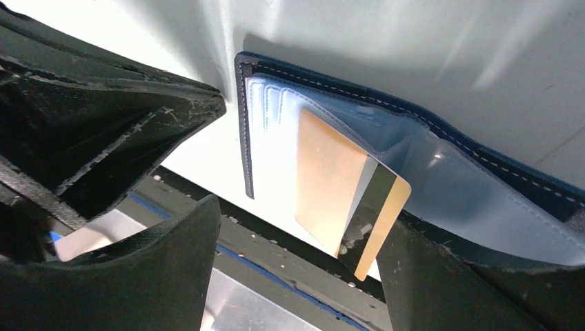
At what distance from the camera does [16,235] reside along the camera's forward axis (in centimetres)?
9.7

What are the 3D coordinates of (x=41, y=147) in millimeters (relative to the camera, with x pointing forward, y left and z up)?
(100, 86, 6)

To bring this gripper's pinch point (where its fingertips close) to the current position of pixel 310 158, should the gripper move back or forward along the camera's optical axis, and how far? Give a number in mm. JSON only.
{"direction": "back", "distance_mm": 21}

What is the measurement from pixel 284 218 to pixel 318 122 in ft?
0.345

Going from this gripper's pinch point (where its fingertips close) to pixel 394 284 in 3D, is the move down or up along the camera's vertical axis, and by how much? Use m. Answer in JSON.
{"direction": "down", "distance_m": 0.028}

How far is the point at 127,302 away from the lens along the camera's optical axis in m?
0.068

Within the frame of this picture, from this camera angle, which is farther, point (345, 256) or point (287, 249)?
point (287, 249)

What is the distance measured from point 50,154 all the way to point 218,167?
0.103 metres

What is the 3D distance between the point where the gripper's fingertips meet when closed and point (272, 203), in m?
0.041

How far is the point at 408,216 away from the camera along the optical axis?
0.112 metres

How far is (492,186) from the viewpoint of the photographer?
0.342 feet

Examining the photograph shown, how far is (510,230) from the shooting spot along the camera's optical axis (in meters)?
0.108

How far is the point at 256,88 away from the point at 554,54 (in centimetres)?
9.9

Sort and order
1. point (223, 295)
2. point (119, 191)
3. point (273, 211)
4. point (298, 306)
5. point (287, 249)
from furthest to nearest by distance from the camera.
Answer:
point (223, 295)
point (298, 306)
point (287, 249)
point (273, 211)
point (119, 191)

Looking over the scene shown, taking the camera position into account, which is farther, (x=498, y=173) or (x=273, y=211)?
(x=273, y=211)

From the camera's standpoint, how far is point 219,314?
1.566ft

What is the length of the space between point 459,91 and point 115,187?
0.138 meters

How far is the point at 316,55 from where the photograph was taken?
115 mm

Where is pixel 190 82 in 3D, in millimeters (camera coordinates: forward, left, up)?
(134, 47, 38)

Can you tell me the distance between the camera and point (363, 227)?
12.4 centimetres

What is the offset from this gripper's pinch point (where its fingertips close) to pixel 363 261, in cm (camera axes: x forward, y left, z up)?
(-1.4, -3.2, -2.6)

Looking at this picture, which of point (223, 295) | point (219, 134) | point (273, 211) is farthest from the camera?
point (223, 295)

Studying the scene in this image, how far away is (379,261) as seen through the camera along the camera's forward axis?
0.436 feet

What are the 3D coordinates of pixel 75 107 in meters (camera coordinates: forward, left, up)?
(0.099, 0.074, 0.020)

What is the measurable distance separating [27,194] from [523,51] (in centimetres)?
15.7

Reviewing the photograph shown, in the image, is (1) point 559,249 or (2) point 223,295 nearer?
(1) point 559,249
